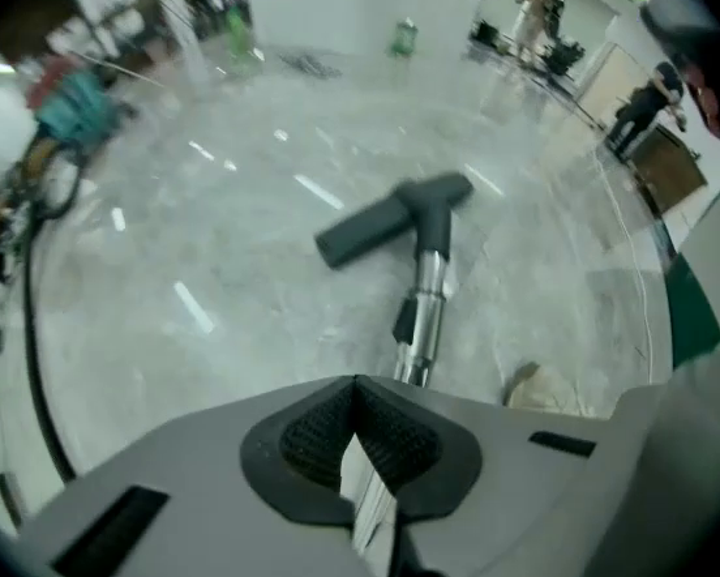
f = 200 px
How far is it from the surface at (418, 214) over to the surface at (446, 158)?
22.9 cm.

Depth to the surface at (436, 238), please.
20.6 cm.

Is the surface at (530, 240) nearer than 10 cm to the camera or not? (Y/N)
N.

